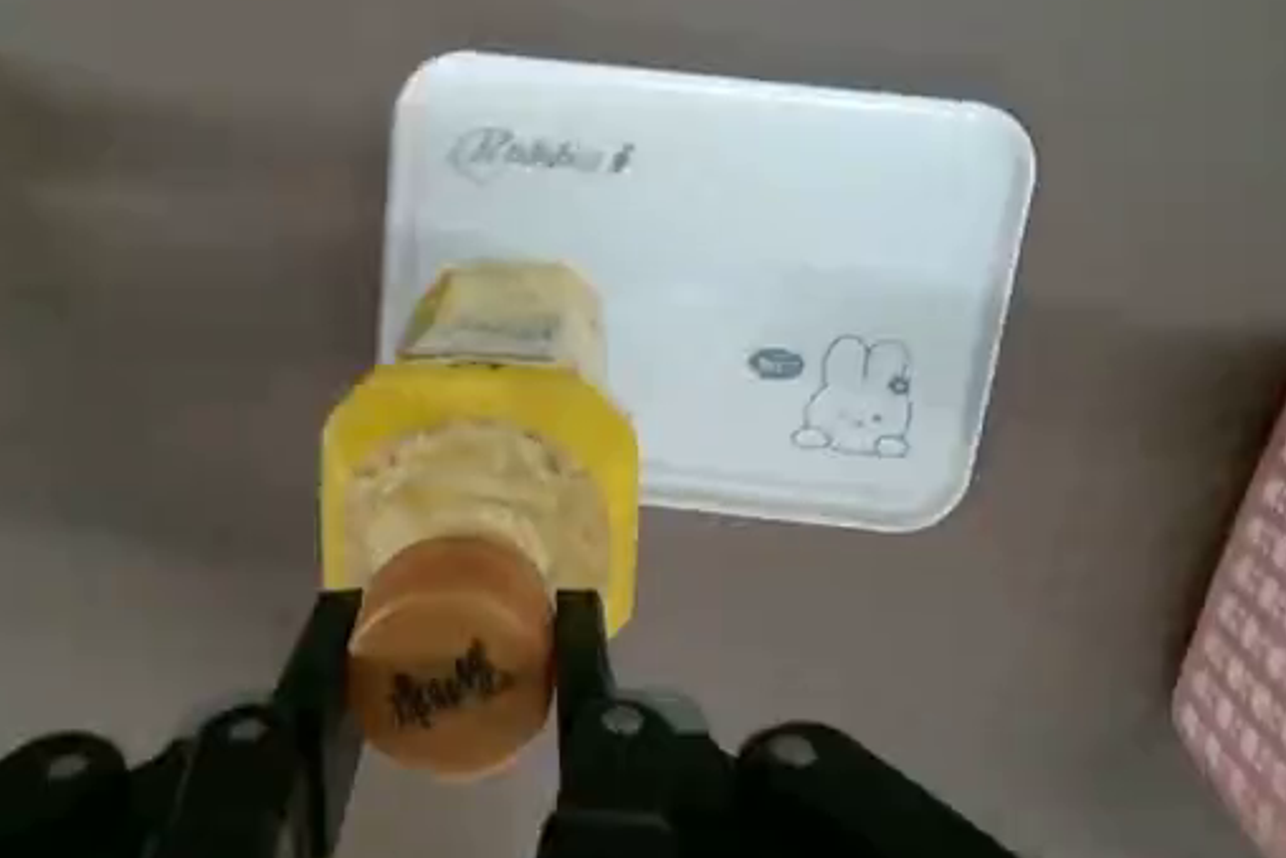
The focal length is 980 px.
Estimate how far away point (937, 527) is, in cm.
51.1
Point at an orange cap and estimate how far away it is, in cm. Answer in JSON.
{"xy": [451, 631], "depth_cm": 13.1}
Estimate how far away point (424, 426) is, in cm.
17.4
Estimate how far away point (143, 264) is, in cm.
51.3
